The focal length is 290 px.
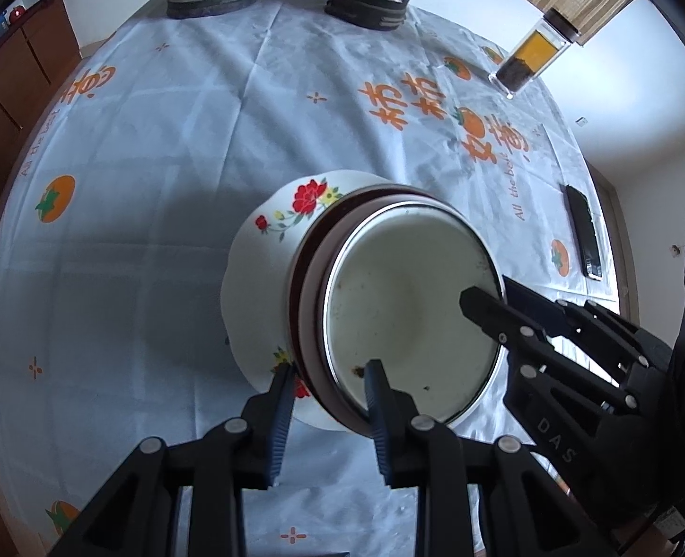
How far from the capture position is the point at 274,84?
10.33 inches

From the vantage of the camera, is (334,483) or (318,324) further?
(334,483)

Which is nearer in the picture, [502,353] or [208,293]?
[502,353]

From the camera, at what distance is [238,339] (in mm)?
159

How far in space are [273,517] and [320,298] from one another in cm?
20.2

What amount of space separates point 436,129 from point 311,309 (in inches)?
12.02

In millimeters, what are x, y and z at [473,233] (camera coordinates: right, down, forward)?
(70, -25, 143)

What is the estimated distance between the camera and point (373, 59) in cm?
31.4

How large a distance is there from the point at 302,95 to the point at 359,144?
88 millimetres

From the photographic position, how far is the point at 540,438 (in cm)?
7.2

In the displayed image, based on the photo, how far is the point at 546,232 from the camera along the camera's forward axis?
0.326 metres

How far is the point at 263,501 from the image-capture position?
0.566 ft

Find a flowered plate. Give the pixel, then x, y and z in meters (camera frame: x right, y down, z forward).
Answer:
[268,257], at (-0.049, -0.014, 0.186)

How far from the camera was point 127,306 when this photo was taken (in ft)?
0.592

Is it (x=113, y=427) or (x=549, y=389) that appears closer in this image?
(x=549, y=389)

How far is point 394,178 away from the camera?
0.268 metres

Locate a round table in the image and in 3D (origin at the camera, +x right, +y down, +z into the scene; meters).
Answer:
[159,172], at (-0.163, -0.099, 0.210)

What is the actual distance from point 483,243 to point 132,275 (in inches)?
9.75

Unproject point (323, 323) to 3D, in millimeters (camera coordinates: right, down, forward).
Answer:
(-7, 16, 105)
